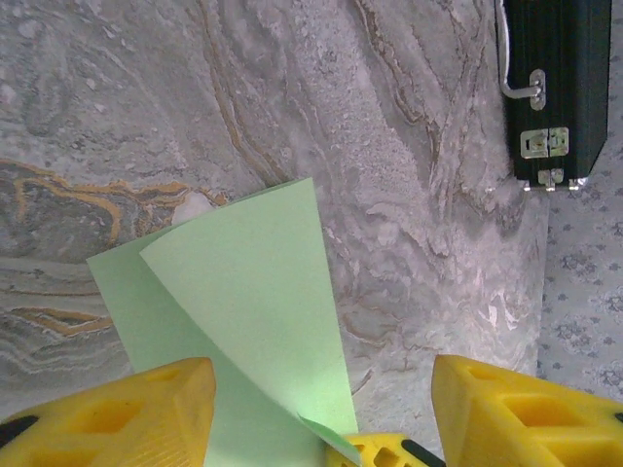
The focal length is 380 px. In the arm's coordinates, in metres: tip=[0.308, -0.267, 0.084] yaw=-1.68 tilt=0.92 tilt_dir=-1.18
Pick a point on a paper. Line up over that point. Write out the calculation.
Paper: pixel (232, 282)
Where the gripper would land: (177, 323)
Gap right in the picture ≈ 0.024 m
Gap up in the picture ≈ 0.012 m
Picture right, in the arm's axes = (cos(yaw), sin(yaw)) = (cos(-1.68), sin(-1.68)) = (-0.109, -0.994)
Picture up, in the arm's axes = (-sin(yaw), cos(yaw)) = (0.994, -0.109)
Move = gap right × picture right + gap up × picture up = 0.024 × (-0.109, -0.994) + 0.012 × (0.994, -0.109) = (0.009, -0.025) m
Goal = tip + move = (0.308, -0.267) + (0.009, -0.025) = (0.317, -0.292) m
Distance to move = √(0.009² + (-0.025)²) = 0.027 m
Lined up before moving (within 0.02 m)? 0.027 ≥ 0.02, so no
